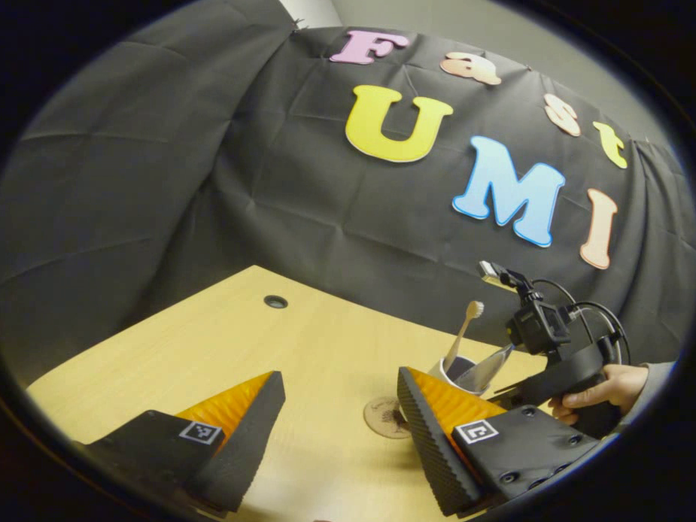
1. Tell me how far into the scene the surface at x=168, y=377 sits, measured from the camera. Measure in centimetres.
~22.6 cm
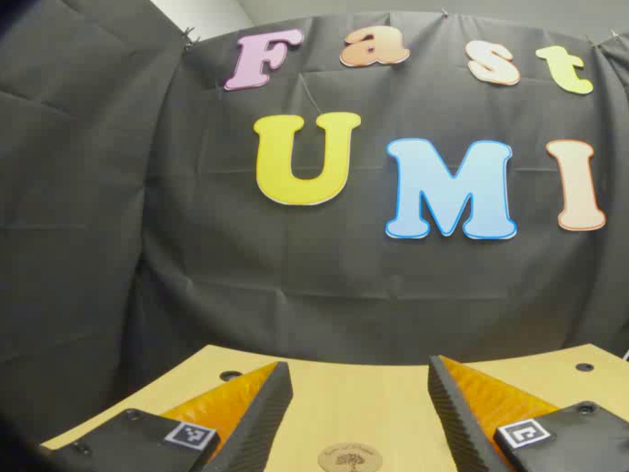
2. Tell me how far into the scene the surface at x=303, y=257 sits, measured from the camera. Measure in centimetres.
~93.2 cm
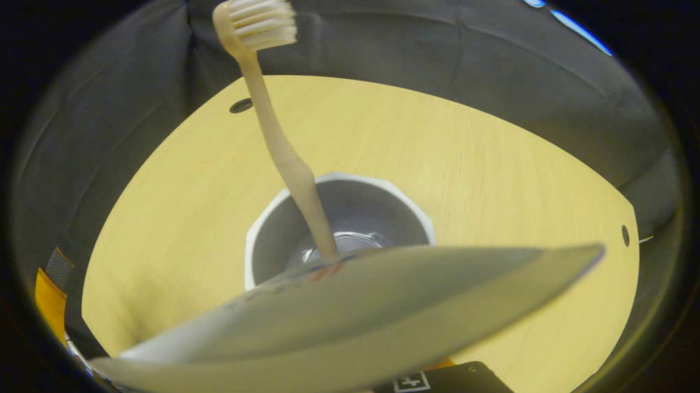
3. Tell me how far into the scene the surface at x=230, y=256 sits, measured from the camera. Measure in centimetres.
~19.5 cm
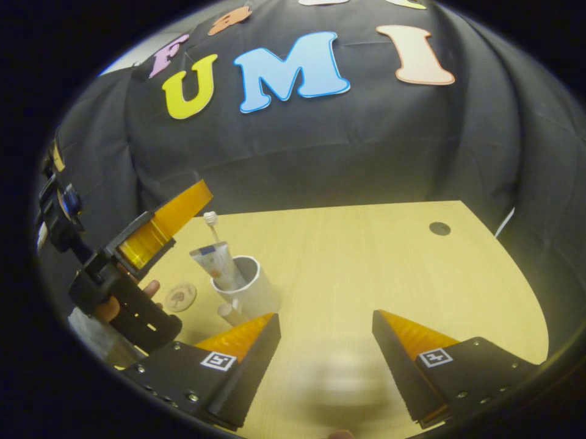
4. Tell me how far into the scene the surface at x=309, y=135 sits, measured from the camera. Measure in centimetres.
~51.7 cm
